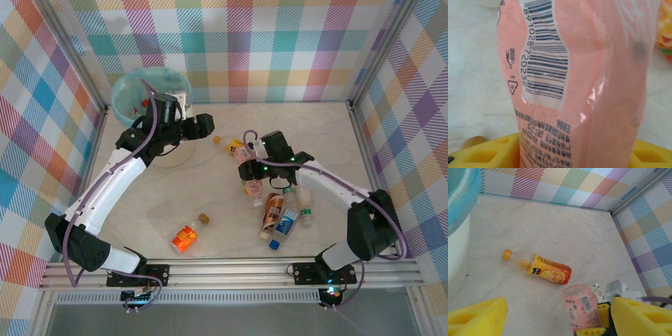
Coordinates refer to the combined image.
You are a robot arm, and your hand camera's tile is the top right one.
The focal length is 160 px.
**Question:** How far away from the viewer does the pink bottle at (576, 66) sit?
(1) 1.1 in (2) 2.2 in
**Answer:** (2)

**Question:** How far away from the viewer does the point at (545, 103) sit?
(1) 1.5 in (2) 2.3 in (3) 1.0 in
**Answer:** (2)

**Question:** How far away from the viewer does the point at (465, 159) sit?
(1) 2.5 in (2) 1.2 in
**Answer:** (1)

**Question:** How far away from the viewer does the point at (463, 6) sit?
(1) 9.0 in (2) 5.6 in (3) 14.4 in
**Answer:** (3)

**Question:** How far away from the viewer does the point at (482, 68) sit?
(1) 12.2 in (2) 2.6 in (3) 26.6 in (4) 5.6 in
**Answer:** (1)

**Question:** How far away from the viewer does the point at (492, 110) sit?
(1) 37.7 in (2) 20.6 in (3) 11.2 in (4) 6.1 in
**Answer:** (3)

